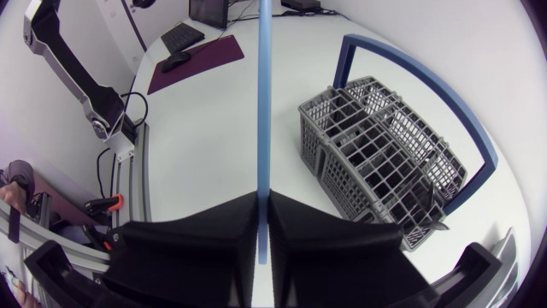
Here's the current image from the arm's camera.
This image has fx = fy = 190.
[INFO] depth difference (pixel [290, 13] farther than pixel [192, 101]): 12.3 inches
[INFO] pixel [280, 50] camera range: 22.7 inches
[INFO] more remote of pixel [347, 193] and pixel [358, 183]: Pixel [347, 193]
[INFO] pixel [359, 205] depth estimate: 8.1 inches
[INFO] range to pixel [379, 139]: 8.0 inches
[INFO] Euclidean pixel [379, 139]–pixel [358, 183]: 2.5 inches
